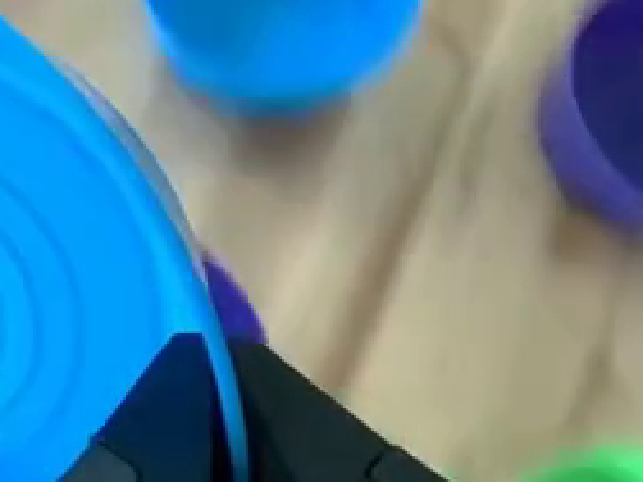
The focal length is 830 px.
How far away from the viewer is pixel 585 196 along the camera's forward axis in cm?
39.2

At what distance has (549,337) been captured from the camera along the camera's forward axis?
388 millimetres

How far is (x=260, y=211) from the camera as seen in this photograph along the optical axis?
1.188ft

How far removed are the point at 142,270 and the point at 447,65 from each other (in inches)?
12.24

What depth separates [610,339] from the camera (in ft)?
1.30

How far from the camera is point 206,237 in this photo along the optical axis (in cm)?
35.1

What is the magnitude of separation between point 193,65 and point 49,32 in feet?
0.25

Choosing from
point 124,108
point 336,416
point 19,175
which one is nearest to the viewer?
point 336,416

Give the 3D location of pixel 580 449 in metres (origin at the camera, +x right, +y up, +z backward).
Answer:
(0.106, -0.088, -0.379)

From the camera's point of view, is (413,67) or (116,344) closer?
(116,344)

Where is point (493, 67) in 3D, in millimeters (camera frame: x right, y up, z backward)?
(79, 82, -418)

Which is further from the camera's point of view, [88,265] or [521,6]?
[521,6]

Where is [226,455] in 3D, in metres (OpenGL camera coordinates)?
(-0.010, -0.022, -0.084)

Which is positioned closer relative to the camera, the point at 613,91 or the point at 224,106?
the point at 224,106

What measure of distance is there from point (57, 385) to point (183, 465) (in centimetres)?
7.2

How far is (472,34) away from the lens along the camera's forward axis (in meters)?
0.42

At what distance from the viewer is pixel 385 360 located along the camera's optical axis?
0.36 metres

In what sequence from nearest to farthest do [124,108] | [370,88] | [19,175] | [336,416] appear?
[336,416] → [19,175] → [124,108] → [370,88]

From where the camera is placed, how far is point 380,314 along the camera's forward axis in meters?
0.37

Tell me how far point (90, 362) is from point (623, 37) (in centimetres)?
36.1

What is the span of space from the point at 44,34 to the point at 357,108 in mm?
145

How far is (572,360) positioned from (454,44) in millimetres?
154

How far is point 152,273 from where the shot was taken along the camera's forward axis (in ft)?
0.40
